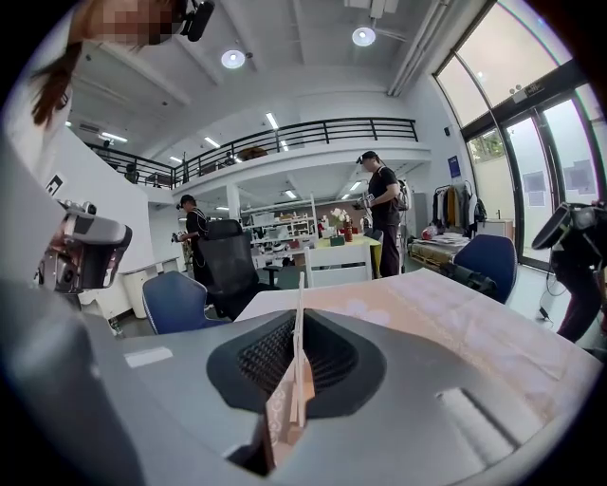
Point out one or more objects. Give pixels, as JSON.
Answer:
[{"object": "card", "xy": [298, 351]}]

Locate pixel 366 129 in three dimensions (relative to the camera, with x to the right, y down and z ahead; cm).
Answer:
(163.2, -287.0, 299.0)

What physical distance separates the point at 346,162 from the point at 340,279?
10.229ft

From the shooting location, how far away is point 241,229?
1423mm

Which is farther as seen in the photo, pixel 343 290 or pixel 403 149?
pixel 403 149

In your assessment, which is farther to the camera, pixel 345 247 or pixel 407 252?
pixel 407 252

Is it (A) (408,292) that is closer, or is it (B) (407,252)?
(A) (408,292)

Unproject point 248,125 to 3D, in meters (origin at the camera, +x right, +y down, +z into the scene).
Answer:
(-2.066, -4.346, 4.386)

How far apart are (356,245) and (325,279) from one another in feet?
0.844

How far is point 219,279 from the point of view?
114.2 centimetres

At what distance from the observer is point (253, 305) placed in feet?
1.476

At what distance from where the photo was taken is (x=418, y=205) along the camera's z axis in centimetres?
330.3

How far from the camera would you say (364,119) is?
2.910 meters

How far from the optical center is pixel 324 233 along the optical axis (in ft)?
7.398

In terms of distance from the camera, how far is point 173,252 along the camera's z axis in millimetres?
4693

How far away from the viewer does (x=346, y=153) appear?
9.628 feet

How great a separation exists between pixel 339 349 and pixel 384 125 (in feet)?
15.584

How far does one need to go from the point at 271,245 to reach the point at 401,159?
4055 millimetres
